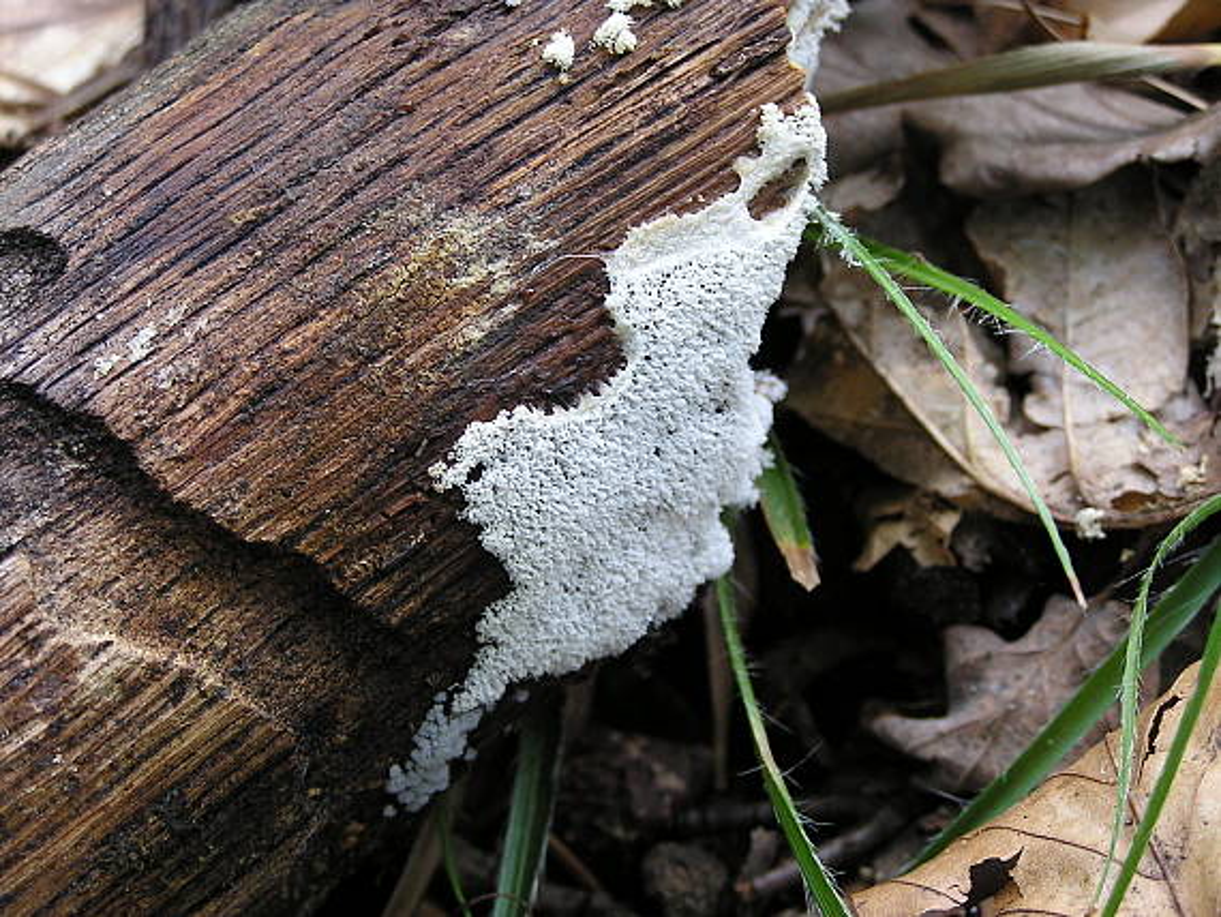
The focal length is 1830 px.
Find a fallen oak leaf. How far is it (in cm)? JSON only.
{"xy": [1003, 690], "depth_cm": 27.6}
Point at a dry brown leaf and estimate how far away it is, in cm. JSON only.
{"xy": [1084, 309], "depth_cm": 28.8}
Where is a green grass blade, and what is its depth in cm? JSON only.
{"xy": [956, 371], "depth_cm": 24.1}
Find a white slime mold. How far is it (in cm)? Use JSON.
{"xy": [626, 455], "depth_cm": 23.9}
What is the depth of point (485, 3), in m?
0.24
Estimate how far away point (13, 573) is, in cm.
22.1
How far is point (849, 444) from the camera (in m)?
0.29
